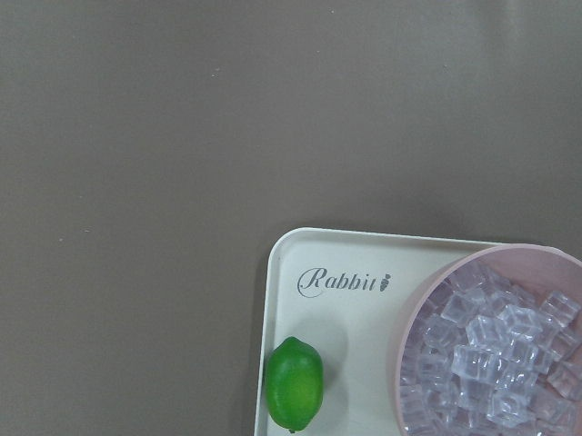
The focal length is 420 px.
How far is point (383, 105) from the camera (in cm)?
40.6
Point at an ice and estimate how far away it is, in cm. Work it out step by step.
Pixel: (522, 322)
Edges: (507, 306), (535, 334)
Apparent size = sqrt((535 - 507)^2 + (334 - 306)^2) = 40 px
Real size ≈ 3.3 cm
Depth = focal length * real size / apparent size = 420 * 3.3 / 40 = 34.6 cm
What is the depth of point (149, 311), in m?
0.36
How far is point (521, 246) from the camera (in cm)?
31.0
